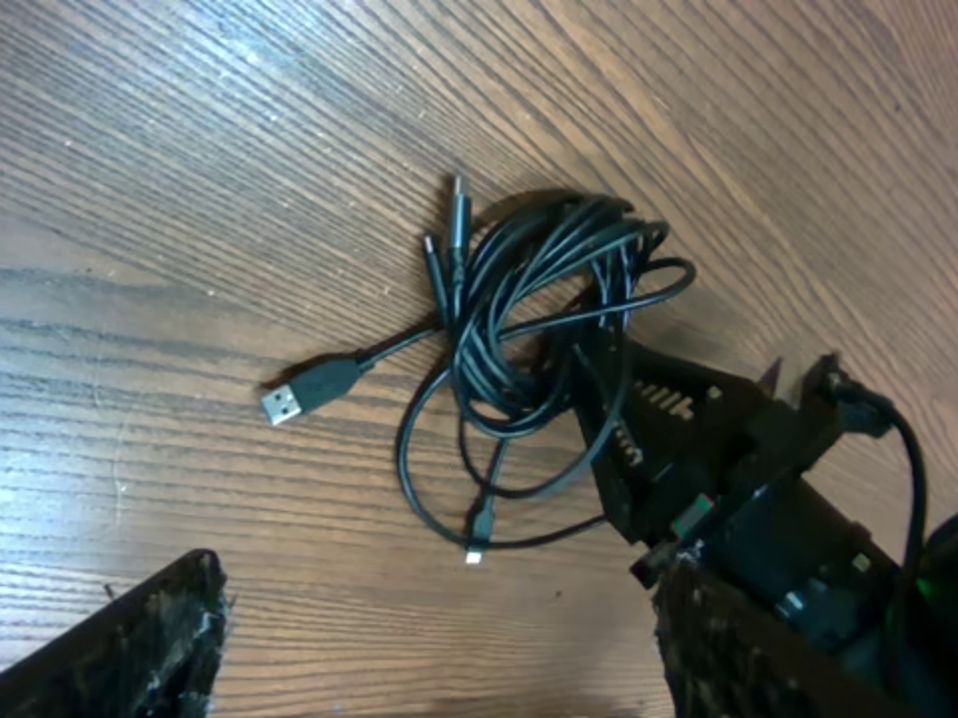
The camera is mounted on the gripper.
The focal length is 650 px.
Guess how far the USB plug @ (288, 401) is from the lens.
approx. 26.1 cm

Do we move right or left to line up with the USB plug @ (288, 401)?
left

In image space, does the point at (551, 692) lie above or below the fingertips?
below

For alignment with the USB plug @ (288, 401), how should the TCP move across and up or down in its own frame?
left by 6.6 cm; down by 5.8 cm

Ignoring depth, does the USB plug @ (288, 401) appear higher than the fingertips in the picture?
yes

